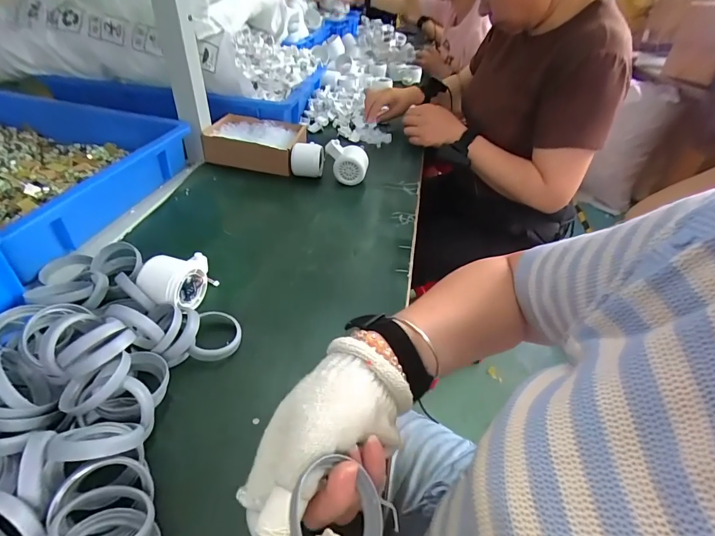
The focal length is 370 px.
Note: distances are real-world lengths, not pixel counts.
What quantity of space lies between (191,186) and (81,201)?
0.622ft

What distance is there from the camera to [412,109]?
793mm

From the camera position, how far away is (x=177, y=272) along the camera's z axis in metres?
0.426

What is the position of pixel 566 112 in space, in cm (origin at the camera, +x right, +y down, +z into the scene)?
(38.9, -28.9, 68.2)

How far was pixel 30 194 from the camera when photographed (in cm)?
50.9

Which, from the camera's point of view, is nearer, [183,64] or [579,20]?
[183,64]

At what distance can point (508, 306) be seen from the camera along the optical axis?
345 mm

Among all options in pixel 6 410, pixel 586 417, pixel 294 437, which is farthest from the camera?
pixel 6 410

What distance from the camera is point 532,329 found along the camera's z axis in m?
0.353

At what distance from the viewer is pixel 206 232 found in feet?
1.831

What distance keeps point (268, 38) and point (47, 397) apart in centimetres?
102.5

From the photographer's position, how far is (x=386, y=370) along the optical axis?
0.839 ft

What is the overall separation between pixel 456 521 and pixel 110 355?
0.321 m

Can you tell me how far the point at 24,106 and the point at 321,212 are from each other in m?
0.631

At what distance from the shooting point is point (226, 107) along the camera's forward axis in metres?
0.778

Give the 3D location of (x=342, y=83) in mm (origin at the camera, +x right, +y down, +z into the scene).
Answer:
(-46, -576, 1144)

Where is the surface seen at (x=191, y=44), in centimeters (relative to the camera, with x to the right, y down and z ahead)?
(-28.4, -38.3, 62.7)

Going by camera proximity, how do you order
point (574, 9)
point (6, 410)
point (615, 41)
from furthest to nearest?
1. point (574, 9)
2. point (615, 41)
3. point (6, 410)

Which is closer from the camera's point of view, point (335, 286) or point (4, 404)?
point (4, 404)

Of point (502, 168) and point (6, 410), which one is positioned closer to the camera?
point (6, 410)

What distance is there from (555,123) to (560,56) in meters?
0.123

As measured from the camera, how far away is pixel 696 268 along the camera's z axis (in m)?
0.186

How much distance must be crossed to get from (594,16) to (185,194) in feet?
2.685
